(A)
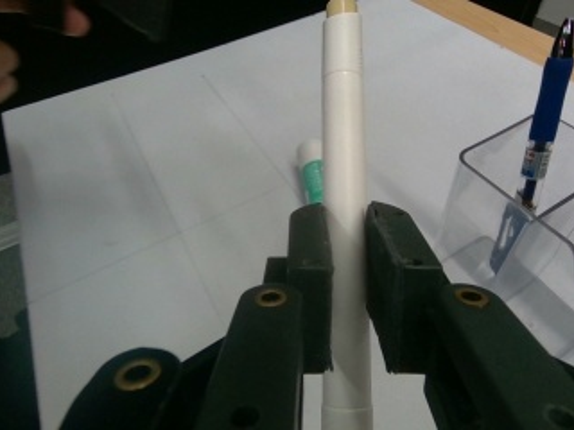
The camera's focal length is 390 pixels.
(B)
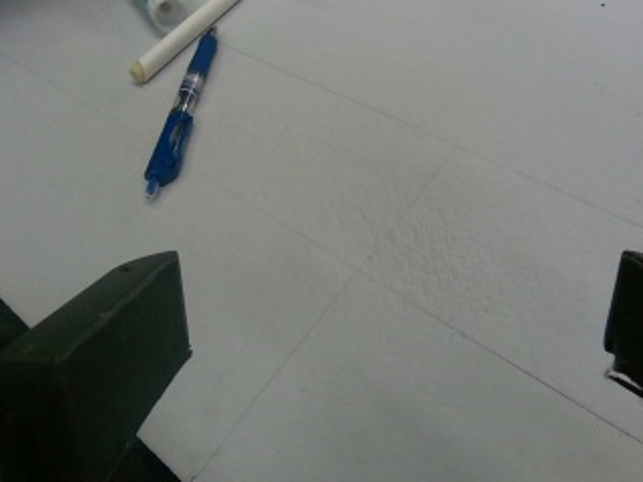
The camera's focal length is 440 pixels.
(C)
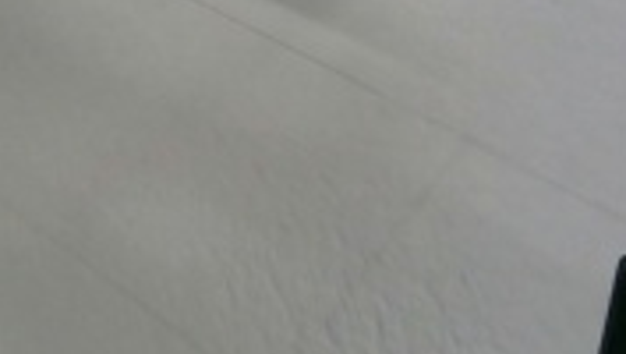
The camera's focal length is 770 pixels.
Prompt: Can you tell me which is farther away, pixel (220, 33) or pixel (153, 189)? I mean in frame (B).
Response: pixel (220, 33)

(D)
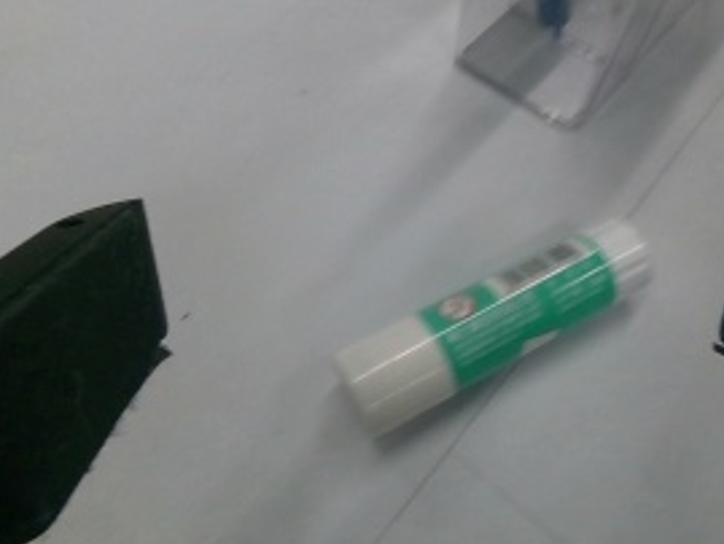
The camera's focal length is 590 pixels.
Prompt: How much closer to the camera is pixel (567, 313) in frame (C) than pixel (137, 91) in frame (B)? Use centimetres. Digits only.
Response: 9.9

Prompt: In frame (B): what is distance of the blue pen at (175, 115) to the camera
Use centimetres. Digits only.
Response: 26.1

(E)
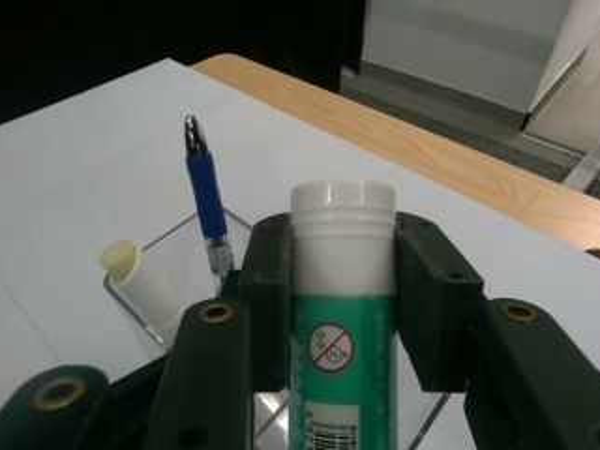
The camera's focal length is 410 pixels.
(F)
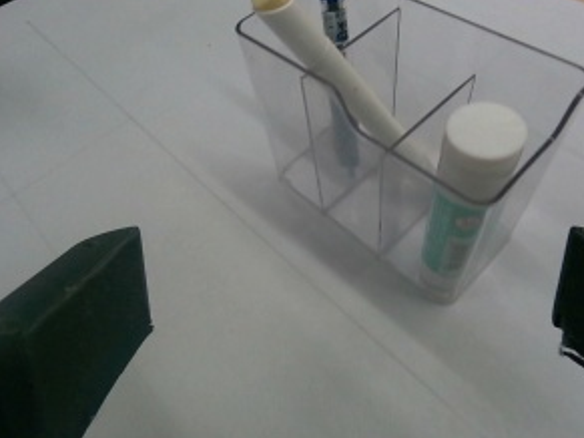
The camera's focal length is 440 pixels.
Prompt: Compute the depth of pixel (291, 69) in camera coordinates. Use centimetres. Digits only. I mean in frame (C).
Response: 23.7

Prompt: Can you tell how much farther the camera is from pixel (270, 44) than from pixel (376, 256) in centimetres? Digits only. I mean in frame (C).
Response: 3.9

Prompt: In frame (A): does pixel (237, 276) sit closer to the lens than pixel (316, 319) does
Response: no

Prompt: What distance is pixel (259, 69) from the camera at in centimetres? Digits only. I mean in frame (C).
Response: 23.7

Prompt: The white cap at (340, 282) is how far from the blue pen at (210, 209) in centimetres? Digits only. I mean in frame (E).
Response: 10.8

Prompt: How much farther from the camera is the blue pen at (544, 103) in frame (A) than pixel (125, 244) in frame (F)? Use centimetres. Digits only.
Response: 9.1

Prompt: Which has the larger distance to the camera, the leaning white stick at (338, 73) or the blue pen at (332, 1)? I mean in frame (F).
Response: blue pen

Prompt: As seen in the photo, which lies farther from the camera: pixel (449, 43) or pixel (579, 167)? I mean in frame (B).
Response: pixel (449, 43)

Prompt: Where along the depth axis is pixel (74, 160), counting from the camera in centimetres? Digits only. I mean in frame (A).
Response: 36.1

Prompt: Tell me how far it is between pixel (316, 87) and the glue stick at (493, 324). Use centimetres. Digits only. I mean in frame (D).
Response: 12.5

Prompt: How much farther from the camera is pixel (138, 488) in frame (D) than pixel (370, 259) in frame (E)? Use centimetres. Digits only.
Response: 7.4

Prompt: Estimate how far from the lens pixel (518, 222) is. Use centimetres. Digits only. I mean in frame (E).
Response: 31.9

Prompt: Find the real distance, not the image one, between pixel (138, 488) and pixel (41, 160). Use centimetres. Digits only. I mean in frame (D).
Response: 12.5

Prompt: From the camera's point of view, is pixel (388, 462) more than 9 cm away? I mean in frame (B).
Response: yes

